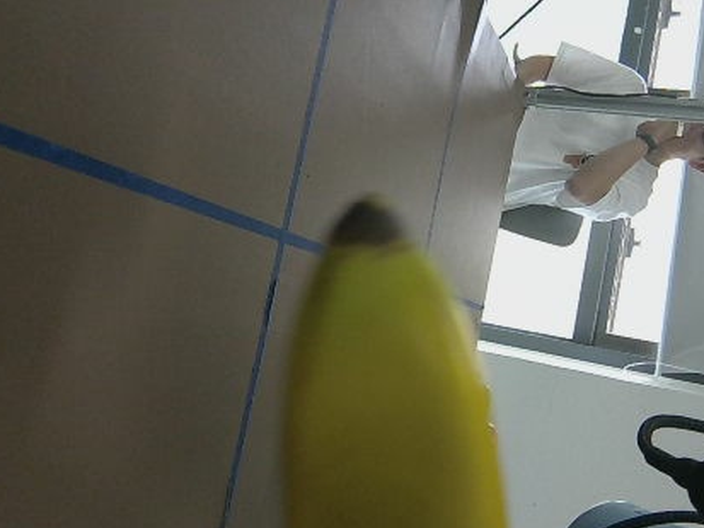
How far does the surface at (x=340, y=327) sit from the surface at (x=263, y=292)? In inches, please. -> 20.5
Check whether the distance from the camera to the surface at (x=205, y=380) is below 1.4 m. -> Yes.
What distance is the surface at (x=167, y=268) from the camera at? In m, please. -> 0.515
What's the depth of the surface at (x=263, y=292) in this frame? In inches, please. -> 25.2
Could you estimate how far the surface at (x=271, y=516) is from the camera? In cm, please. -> 72.9
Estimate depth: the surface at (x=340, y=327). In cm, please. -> 12.6
